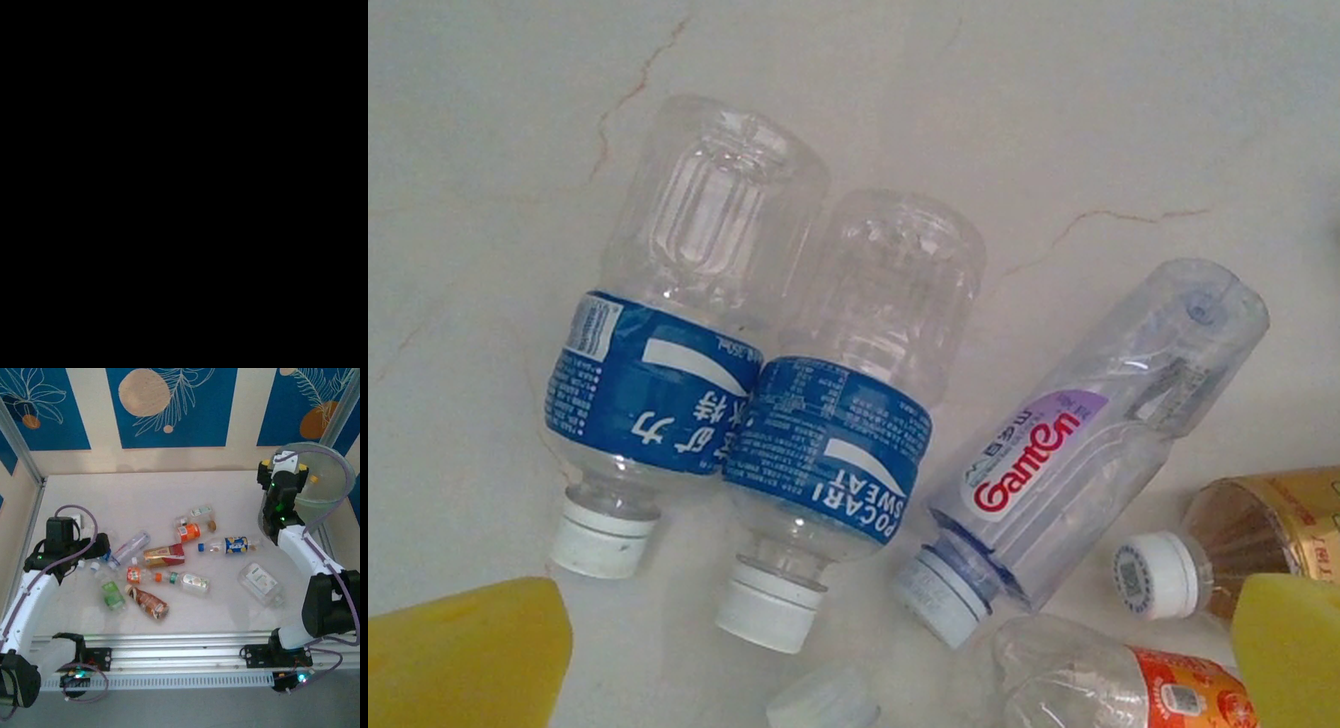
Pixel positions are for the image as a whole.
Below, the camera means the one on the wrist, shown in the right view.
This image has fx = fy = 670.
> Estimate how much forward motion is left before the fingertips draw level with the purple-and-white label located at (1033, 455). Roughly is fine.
12 cm
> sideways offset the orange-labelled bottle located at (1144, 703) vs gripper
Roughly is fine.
right 8 cm
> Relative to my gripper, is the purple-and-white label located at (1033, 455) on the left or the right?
right
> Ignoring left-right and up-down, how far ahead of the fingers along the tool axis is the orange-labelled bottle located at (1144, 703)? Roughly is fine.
7 cm
